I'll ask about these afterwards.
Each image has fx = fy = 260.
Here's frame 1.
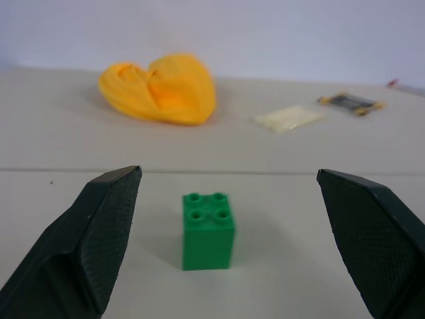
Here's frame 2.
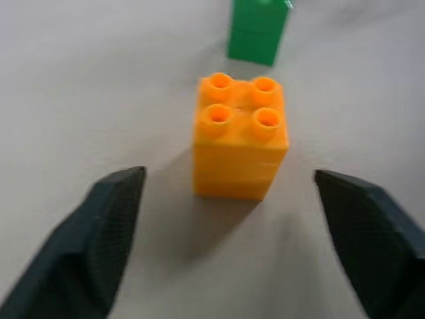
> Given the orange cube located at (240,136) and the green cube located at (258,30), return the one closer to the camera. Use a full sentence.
Looking at the orange cube located at (240,136) and the green cube located at (258,30), what sits nearer the lens is the orange cube.
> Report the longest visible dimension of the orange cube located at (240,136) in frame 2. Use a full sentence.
The longest measurement of the orange cube located at (240,136) in frame 2 is around 4.7 cm.
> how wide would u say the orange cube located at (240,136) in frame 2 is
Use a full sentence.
The physical width of the orange cube located at (240,136) in frame 2 comes out to 3.1 cm.
